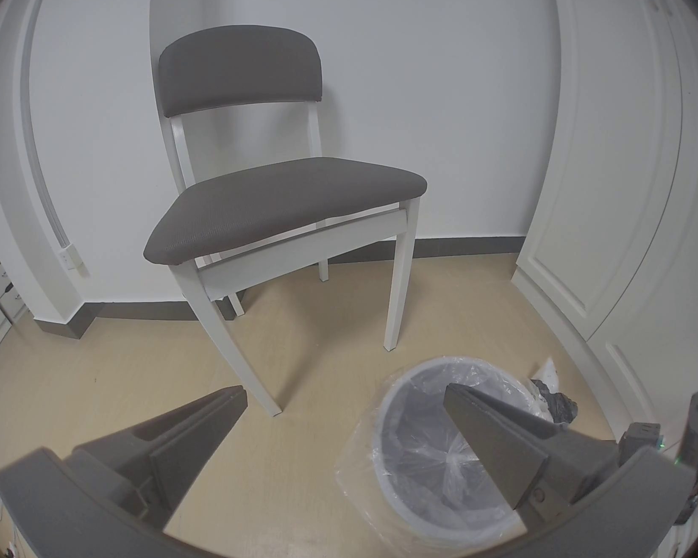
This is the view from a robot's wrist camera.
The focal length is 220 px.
[INFO] true distance point (x=386, y=93) to point (x=187, y=365): 39.9 in.
[INFO] viewer distance to point (x=465, y=127): 24.3 in.
[INFO] lens-to-point (x=386, y=93) distance: 21.7 in.
[INFO] point (x=156, y=304) z-depth: 23.7 in.
[INFO] how much farther point (x=165, y=275) is than point (x=226, y=217): 13.7 in.
